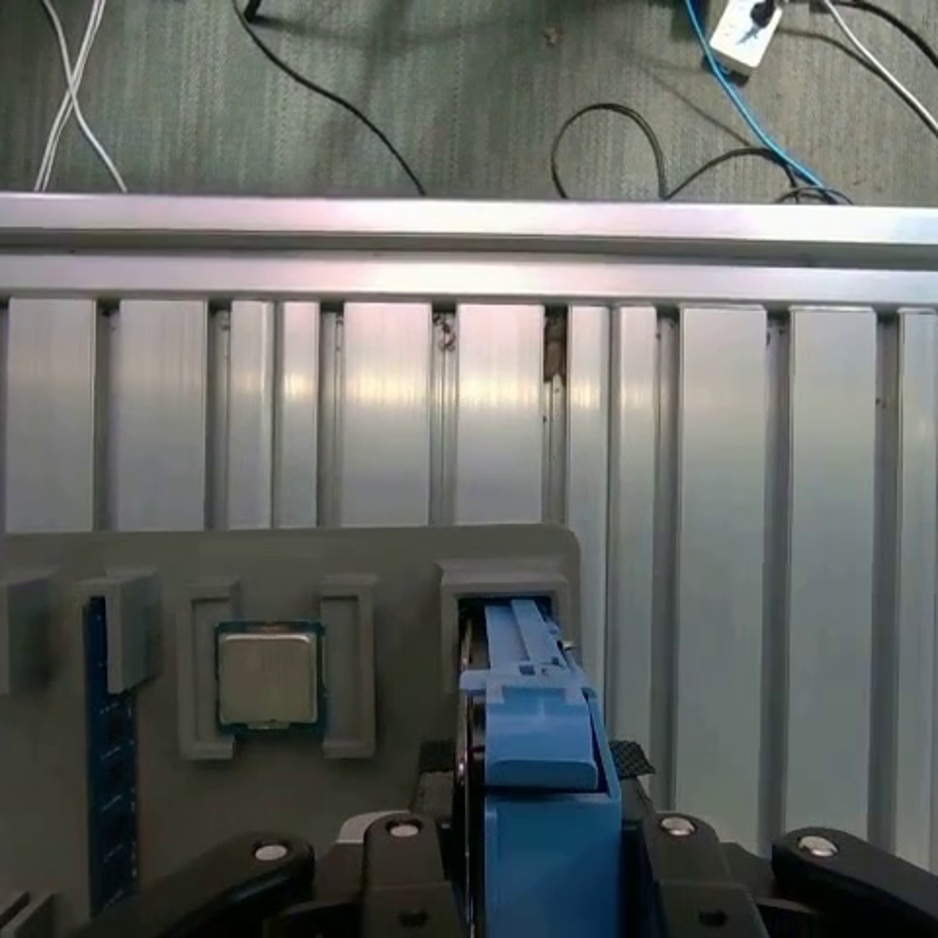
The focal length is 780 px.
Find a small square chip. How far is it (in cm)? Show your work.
Pixel: (268, 677)
Endpoints: (215, 678), (321, 678)
Span in the image = 321 - 215 = 106 px
Real span ≈ 3.5 cm
Depth = focal length * real span / span in the image = 780 * 3.5 / 106 = 25.8 cm
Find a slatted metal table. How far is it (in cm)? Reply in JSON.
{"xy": [833, 550], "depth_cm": 27.8}
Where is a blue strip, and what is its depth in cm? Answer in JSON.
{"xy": [100, 765], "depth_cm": 24.5}
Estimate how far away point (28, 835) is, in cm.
26.7
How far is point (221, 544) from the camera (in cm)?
26.6
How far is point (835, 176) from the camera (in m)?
1.129
